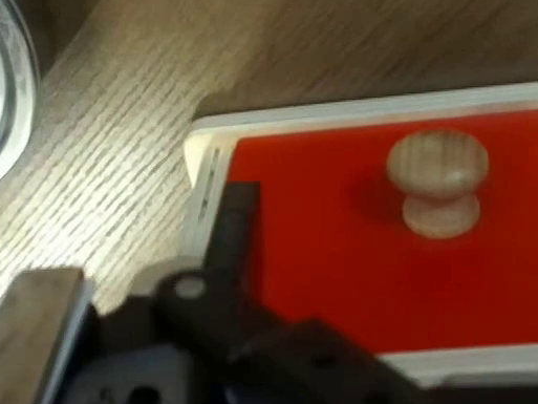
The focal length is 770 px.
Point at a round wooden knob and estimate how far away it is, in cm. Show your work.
Pixel: (439, 156)
Endpoints: (387, 164), (487, 164)
Apparent span = 487 - 387 = 100 px
Actual span ≈ 2.4 cm
Distance = focal length * actual span / apparent span = 770 * 2.4 / 100 = 18.5 cm
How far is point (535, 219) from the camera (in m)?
0.18
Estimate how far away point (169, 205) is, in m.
0.27
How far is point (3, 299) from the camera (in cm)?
10.7
